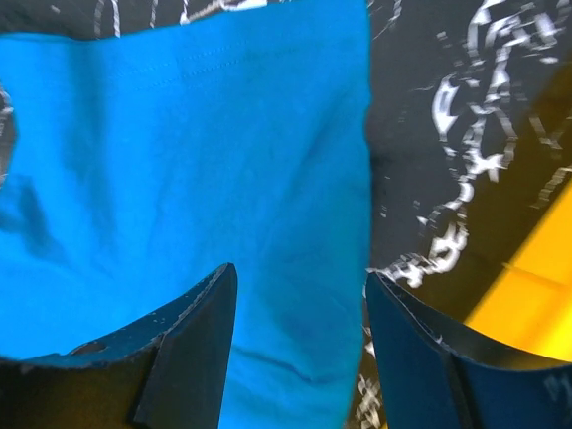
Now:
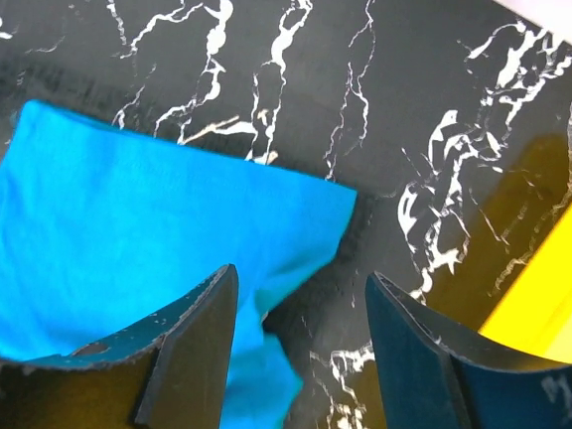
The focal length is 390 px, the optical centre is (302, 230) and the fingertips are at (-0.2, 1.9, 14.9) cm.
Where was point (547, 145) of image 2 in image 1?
out of view
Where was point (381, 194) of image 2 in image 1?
[417, 87]
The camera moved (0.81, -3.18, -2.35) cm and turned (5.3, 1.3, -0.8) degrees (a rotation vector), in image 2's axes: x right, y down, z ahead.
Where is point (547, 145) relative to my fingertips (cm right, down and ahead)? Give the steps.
In image 1: out of view, so can't triangulate
Depth by eye ≈ 24.4 cm
Right of the camera ≈ 15.5 cm
Down from the camera ≈ -5.4 cm
From the fingertips = (right, down, depth) − fingertips = (15.5, -5.4, 24.4) − (-0.2, 1.9, 14.9) = (15.7, -7.3, 9.5) cm
Between the fingers? no
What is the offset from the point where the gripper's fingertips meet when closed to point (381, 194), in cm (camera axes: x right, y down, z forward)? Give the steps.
In image 1: (417, 87)
Lens distortion: small
Without the rotation = (417, 87) rotated by (-5.3, -1.3, 0.8) degrees = (406, 129)
Parallax in y = 129 − 194 = -65 px
Pixels from centre = 129 − 230 = -101 px
Depth = (focal length × move down − pixels from centre × move ahead) ÷ parallax = (390 × (-3.18) − (-101) × (-2.35)) ÷ (-65) = (-1240.2 − 237.35) ÷ (-65) = -1477.55 ÷ (-65) = 22.7 cm
Right of the camera = (x − centre x) × depth ÷ focal length = (381 − 302) × 22.7 ÷ 390 = 4.6 cm
Down from the camera = (y − centre y) × depth ÷ focal length = (194 − 230) × 22.7 ÷ 390 = -2.1 cm
From the fingertips = (right, down, depth) − fingertips = (4.6, -2.1, 22.7) − (-0.2, 1.9, 14.9) = (4.8, -4.0, 7.8) cm
Between the fingers? no
